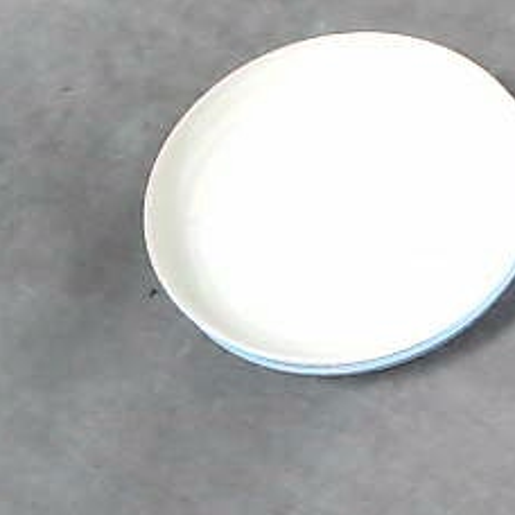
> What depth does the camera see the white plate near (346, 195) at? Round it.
The white plate near (346, 195) sits about 53 cm away.
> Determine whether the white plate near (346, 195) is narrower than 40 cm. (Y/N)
Y
